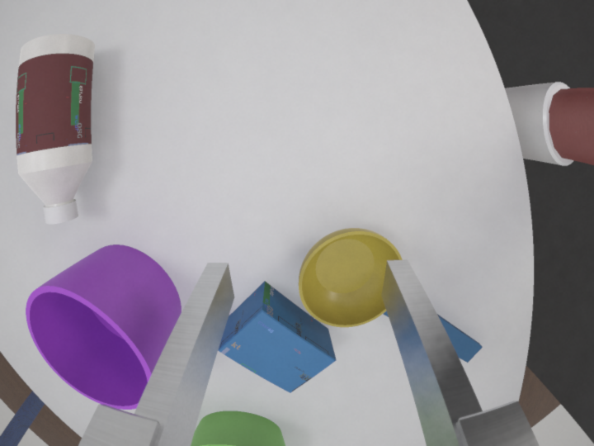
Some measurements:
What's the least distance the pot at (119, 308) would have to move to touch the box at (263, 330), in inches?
1.6 inches.
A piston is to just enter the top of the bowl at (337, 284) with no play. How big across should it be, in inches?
3.0 inches.
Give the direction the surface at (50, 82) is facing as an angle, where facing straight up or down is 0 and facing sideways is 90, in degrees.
40 deg.
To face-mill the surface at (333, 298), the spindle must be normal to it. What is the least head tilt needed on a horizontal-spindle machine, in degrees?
46 deg.
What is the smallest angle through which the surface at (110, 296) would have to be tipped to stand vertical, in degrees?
2 deg.
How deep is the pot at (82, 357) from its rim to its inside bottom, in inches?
3.2 inches.
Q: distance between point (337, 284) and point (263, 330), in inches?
3.0 inches.
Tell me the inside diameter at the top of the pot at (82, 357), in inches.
4.3 inches.
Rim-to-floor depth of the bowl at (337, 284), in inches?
1.1 inches.
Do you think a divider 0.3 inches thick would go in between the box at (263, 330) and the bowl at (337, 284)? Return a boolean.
True
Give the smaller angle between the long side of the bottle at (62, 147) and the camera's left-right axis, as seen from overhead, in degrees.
89 deg.
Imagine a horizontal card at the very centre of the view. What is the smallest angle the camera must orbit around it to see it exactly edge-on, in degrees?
73 deg.
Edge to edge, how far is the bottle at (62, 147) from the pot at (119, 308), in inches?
1.3 inches.
